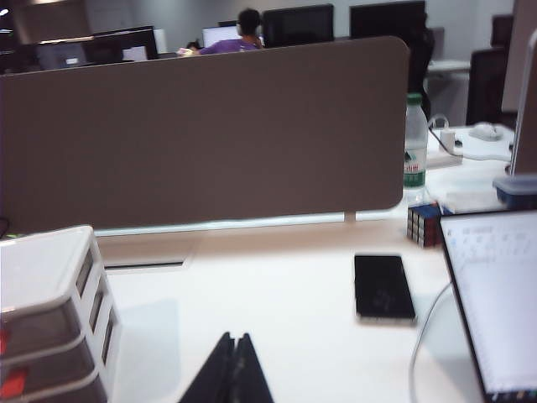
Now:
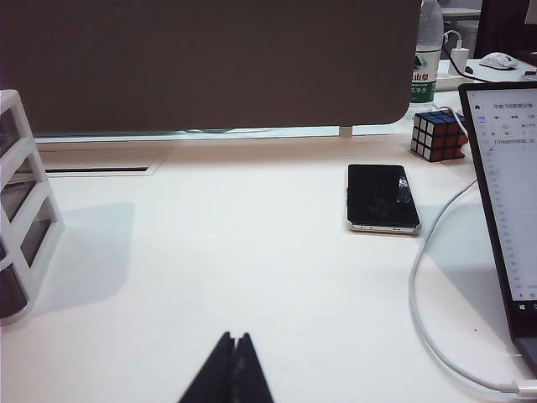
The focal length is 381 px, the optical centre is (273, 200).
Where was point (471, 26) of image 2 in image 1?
[463, 77]
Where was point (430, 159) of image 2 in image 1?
[424, 246]
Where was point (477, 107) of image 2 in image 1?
[448, 234]
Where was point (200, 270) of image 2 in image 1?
hidden
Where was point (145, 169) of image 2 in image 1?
[181, 262]
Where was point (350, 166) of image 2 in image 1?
[356, 257]
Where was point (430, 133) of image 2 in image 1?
[422, 226]
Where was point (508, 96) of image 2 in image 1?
[473, 222]
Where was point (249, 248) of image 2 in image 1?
[277, 343]
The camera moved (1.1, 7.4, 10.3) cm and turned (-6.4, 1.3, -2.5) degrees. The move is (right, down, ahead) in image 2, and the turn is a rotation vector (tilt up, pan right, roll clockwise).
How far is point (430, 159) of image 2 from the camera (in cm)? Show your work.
Match in image 1: (424, 246)
Lens distortion: small
Corrected for the turn = (424, 246) rotated by (6.4, -1.3, 2.5) degrees = (412, 209)
Disparity in y = 209 - 159 = 50 px
Pixels from centre = 209 - 200 = 9 px
Depth = (focal length * move down - pixels from centre * move ahead) / disparity = (381 * 7.4 - 9 * 10.3) / 50 = (2819.4 - 92.7) / 50 = 2726.7 / 50 = 54.5 cm
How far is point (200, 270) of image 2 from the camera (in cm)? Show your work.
Match in image 1: hidden, so can't triangulate
Depth by eye: about 35.8 cm
